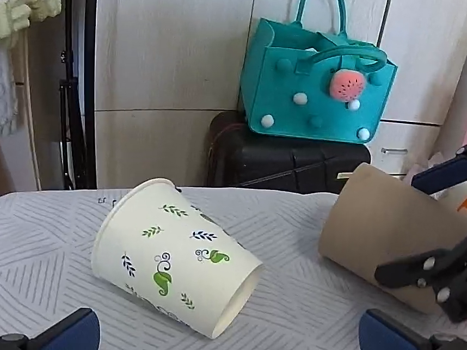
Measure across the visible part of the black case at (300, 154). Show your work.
Physical span ≈ 35.9 cm
Endpoints: (207, 147), (370, 160)
Apparent span = √((370 - 207)² + (160 - 147)²) = 164 px
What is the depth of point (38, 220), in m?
0.280
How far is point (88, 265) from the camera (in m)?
0.257
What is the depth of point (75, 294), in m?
0.237
